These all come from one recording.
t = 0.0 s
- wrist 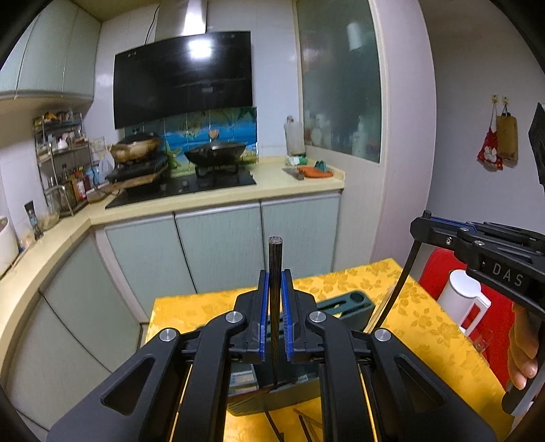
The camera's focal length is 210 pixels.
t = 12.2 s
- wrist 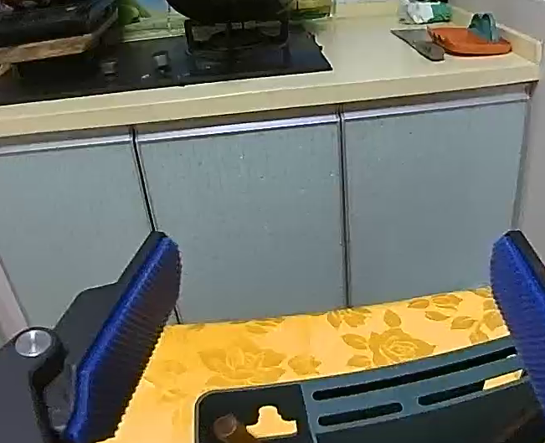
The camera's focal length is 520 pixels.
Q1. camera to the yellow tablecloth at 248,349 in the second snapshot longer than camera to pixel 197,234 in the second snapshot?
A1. no

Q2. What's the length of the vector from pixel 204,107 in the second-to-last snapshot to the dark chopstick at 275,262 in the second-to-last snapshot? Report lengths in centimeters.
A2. 118.5 cm

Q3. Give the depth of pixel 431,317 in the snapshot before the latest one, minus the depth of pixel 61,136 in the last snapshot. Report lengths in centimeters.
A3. -52.9 cm

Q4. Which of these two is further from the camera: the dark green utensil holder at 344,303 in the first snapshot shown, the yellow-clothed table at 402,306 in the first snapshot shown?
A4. the yellow-clothed table

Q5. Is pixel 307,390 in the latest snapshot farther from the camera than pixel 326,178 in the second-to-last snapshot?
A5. no

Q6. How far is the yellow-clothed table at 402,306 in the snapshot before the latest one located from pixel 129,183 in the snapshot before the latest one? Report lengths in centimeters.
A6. 108.3 cm

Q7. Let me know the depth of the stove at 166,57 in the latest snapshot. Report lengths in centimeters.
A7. 104.4 cm

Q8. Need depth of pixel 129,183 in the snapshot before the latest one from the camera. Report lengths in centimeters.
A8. 77.6 cm

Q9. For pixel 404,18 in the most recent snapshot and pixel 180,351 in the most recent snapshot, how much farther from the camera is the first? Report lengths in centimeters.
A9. 73.7 cm

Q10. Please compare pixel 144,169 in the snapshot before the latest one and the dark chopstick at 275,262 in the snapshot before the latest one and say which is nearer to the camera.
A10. the dark chopstick at 275,262 in the snapshot before the latest one

